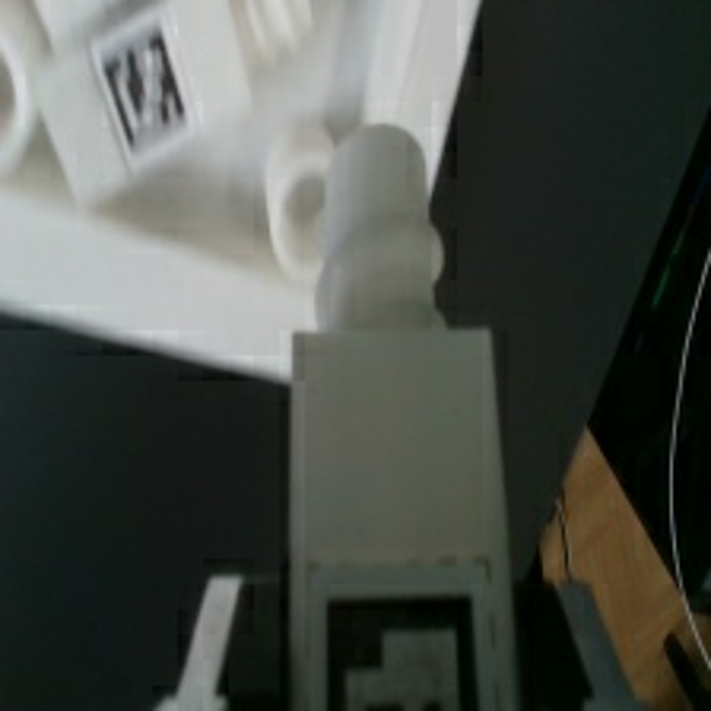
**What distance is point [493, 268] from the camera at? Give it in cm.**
26cm.

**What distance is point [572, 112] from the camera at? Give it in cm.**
24cm.

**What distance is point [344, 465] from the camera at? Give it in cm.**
7cm.

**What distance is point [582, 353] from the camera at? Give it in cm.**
29cm.

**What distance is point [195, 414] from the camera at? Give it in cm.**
24cm.

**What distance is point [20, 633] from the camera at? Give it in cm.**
25cm.

